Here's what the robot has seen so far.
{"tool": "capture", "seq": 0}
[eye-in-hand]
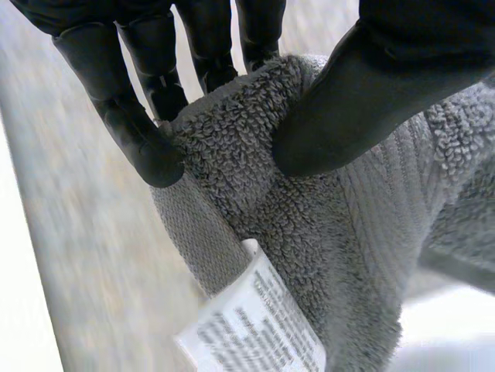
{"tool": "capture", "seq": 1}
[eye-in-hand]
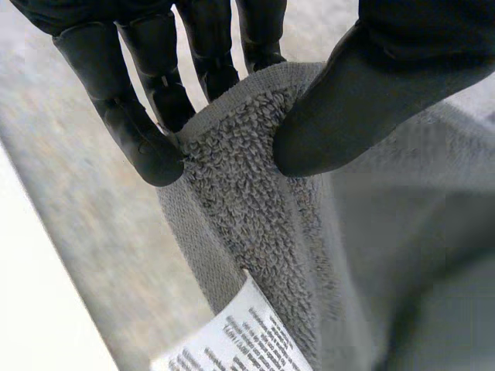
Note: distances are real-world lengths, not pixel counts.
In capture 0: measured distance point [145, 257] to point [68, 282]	5.8 inches.
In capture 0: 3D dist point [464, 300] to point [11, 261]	33.1 inches.
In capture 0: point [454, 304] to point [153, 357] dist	22.7 inches.
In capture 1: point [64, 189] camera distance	22.8 inches.
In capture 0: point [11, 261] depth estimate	20.9 inches.
